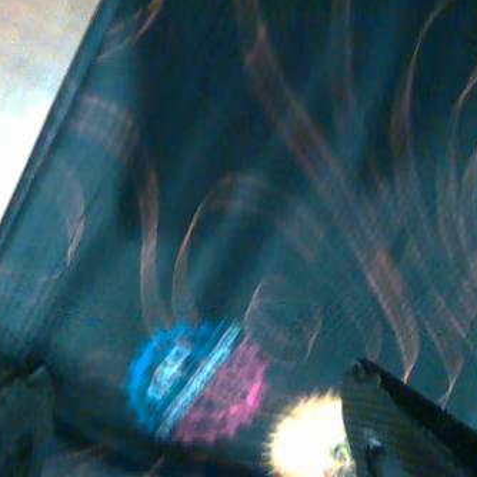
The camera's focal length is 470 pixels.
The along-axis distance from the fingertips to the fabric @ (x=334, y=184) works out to 1.4 inches.
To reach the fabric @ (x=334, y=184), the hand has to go right.
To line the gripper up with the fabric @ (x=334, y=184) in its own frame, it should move 1.4 inches right and 1.2 inches up.
